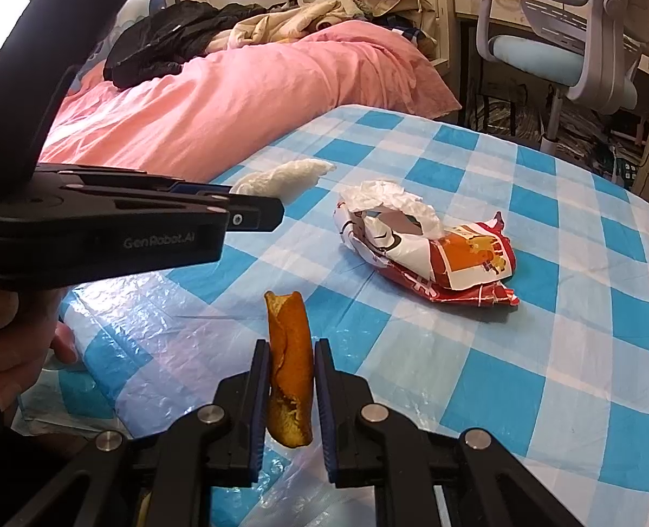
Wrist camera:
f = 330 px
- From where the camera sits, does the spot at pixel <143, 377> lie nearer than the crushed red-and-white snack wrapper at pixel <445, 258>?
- Yes
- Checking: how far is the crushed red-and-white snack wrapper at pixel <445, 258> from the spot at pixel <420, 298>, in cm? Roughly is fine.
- About 3 cm
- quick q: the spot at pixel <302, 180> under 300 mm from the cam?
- Yes
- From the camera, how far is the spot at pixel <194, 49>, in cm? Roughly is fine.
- About 80 cm
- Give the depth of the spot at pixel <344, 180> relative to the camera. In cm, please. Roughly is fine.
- About 33 cm
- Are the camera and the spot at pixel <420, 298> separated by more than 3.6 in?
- Yes
